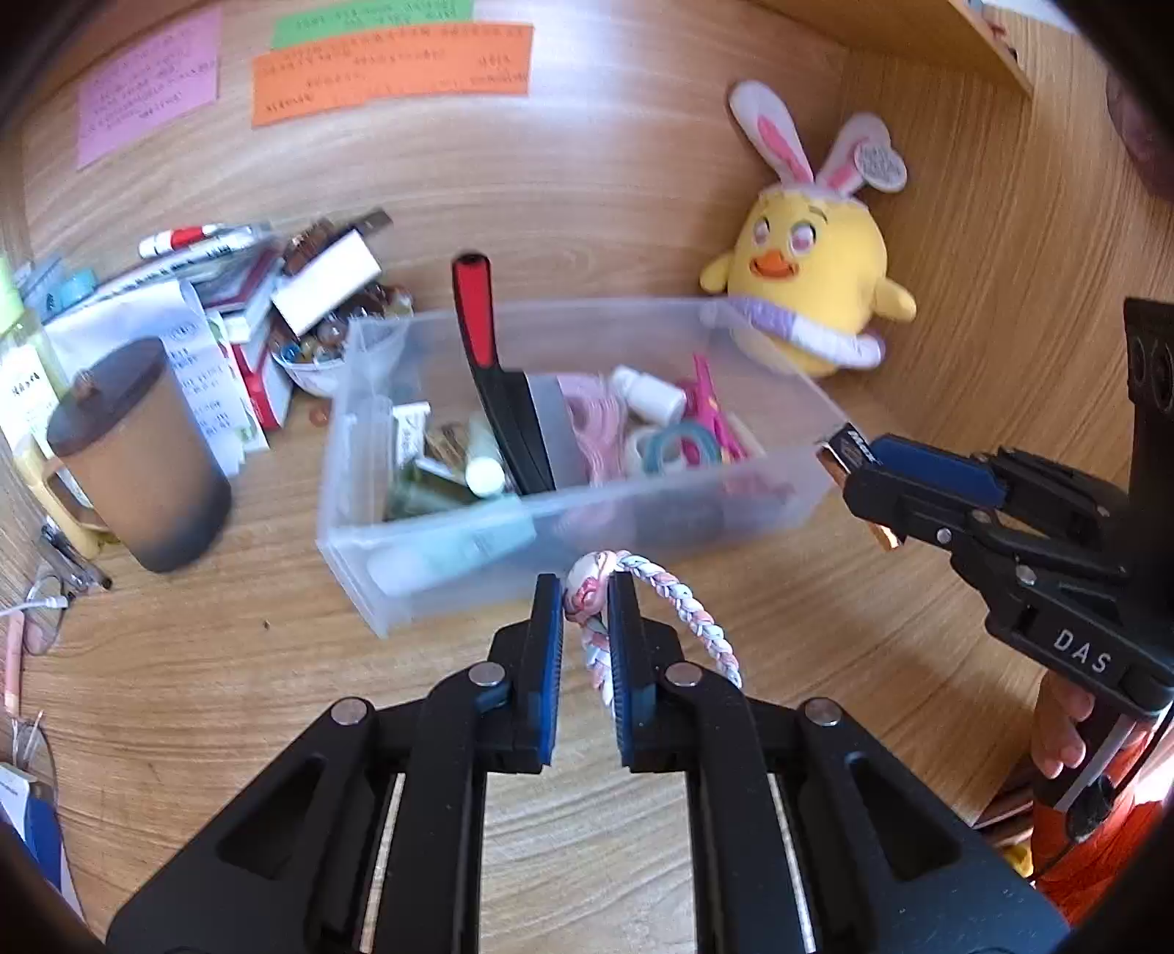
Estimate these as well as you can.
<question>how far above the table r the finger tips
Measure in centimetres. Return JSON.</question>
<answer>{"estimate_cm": 8}</answer>
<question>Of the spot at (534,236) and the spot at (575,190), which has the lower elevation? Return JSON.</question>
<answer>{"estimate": "spot at (534,236)"}</answer>
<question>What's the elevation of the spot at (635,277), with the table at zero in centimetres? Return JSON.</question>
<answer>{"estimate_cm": 4}</answer>
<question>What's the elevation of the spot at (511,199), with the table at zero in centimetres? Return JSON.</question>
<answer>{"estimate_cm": 12}</answer>
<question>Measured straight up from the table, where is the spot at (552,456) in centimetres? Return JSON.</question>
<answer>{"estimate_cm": 4}</answer>
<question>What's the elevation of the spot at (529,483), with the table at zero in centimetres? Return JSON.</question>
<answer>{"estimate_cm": 4}</answer>
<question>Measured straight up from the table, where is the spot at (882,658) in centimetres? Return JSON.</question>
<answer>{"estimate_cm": 0}</answer>
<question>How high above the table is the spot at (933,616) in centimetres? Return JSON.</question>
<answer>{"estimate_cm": 0}</answer>
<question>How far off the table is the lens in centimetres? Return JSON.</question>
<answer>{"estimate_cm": 20}</answer>
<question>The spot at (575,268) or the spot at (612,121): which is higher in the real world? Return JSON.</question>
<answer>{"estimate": "spot at (612,121)"}</answer>
